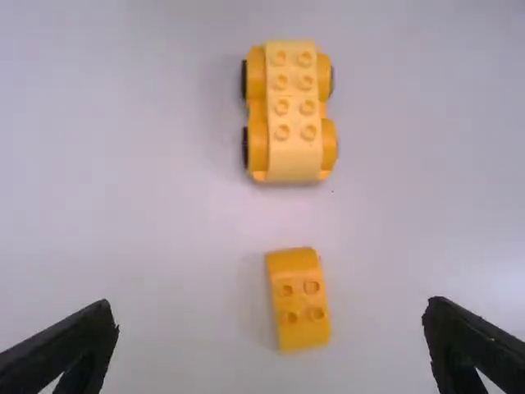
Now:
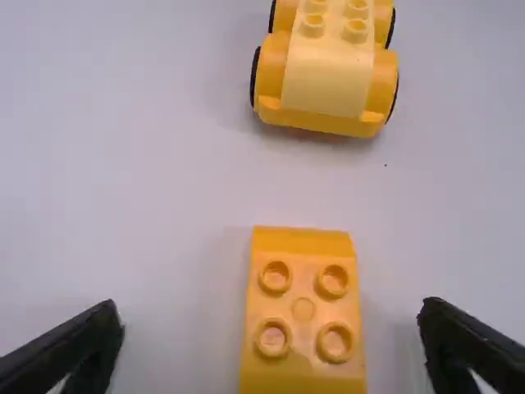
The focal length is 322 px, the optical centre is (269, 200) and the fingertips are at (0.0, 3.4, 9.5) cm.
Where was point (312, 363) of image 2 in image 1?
[308, 323]
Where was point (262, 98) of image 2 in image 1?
[255, 173]
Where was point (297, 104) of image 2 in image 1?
[278, 177]
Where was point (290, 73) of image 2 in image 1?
[273, 161]
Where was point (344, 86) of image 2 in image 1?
[306, 166]
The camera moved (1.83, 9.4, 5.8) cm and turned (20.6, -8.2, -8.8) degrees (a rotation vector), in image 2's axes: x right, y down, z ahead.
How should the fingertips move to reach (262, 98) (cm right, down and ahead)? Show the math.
In image 1: (255, 173)
Lens distortion: small
With the camera's turn undone = (255, 173) rotated by (-20.6, 8.2, 8.8) degrees = (297, 293)
Disparity in y = 293 - 98 = 195 px
Pixels from centre = 293 - 200 = 93 px
Depth = (focal length * move down - pixels from centre * move ahead) / disparity = (322 * 9.4 - 93 * 5.8) / 195 = (3026.8 - 539.4) / 195 = 2487.4 / 195 = 12.8 cm
Right of the camera = (x - centre x) * depth / focal length = (262 - 269) * 12.8 / 322 = -0.3 cm
Down from the camera = (y - centre y) * depth / focal length = (98 - 200) * 12.8 / 322 = -4.1 cm
From the fingertips = (right, down, depth) - fingertips = (-0.3, -4.1, 12.8) - (0.0, 3.4, 9.5) = (-0.3, -7.5, 3.3) cm
Between the fingers? no
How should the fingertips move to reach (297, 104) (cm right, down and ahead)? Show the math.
In image 1: (278, 177)
Lens distortion: small
With the camera's turn undone = (278, 177) rotated by (-20.6, 8.2, 8.8) degrees = (321, 301)
Disparity in y = 301 - 104 = 197 px
Pixels from centre = 301 - 200 = 101 px
Depth = (focal length * move down - pixels from centre * move ahead) / disparity = (322 * 9.4 - 101 * 5.8) / 197 = (3026.8 - 585.8) / 197 = 2441 / 197 = 12.4 cm
Right of the camera = (x - centre x) * depth / focal length = (297 - 269) * 12.4 / 322 = 1.1 cm
Down from the camera = (y - centre y) * depth / focal length = (104 - 200) * 12.4 / 322 = -3.7 cm
From the fingertips = (right, down, depth) - fingertips = (1.1, -3.7, 12.4) - (0.0, 3.4, 9.5) = (1.1, -7.1, 2.9) cm
Between the fingers? no
